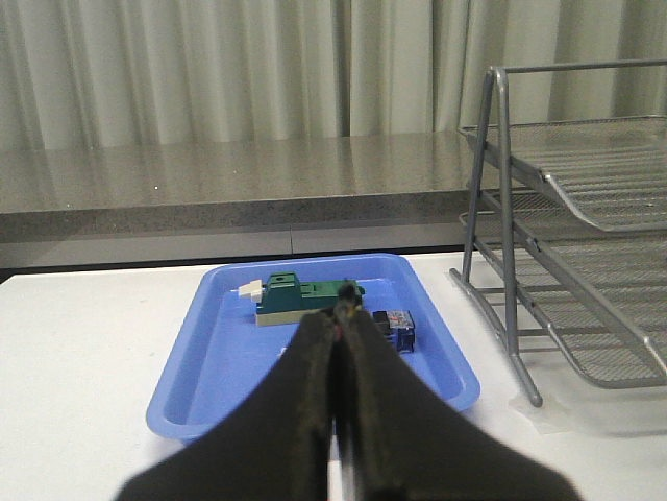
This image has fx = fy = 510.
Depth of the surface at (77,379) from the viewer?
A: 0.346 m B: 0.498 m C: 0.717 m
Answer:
B
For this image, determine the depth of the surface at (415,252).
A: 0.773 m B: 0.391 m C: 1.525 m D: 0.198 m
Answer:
A
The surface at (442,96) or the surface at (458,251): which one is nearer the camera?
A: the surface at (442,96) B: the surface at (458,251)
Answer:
B
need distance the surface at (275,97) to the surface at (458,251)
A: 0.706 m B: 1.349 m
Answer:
A
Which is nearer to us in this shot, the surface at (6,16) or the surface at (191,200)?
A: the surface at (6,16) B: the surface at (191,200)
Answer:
B
